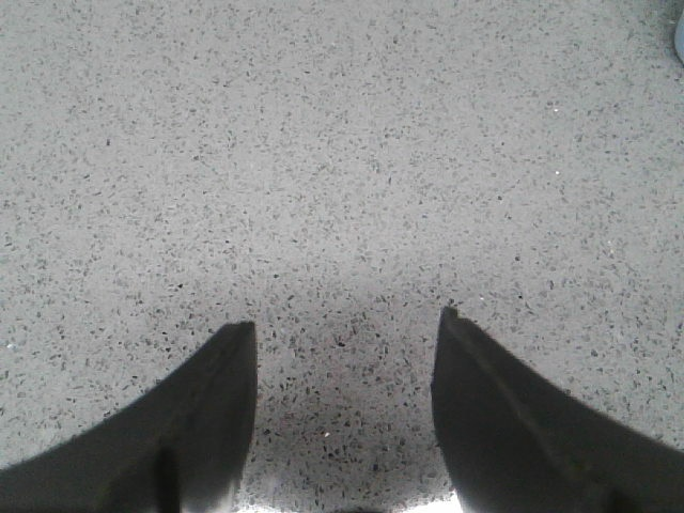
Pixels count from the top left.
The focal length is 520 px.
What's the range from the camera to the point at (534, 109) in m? 0.291
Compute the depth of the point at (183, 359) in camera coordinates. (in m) 0.243
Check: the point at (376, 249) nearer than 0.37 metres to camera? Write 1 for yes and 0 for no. 1
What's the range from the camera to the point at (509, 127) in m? 0.287
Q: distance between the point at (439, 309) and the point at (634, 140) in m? 0.144
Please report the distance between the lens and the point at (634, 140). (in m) 0.284
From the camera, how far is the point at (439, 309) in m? 0.252
